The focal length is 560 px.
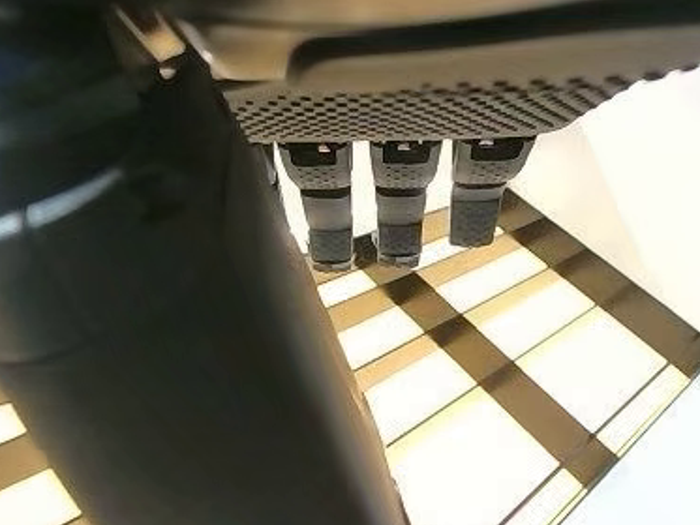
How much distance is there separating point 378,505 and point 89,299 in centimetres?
4.5

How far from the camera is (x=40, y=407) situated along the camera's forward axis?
0.06 m

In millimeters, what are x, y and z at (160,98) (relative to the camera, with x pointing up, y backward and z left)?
(15, -55, 18)

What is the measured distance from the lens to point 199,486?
6.2 centimetres

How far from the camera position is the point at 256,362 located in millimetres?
60

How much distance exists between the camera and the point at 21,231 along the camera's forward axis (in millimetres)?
53

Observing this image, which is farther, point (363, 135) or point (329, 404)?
point (363, 135)

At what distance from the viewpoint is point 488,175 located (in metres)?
0.14

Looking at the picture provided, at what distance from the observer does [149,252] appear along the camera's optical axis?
0.176 ft

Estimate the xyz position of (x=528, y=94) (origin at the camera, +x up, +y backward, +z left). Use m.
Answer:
(0.022, -0.080, -0.023)

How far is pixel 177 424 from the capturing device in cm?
5.9

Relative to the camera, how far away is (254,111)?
81 millimetres

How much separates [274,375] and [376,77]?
0.120ft

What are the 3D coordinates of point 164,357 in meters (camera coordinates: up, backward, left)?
(-0.010, -0.056, 0.019)

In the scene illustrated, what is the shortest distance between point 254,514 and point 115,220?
0.120 feet

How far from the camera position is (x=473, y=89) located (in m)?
0.08

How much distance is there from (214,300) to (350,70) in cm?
3.0
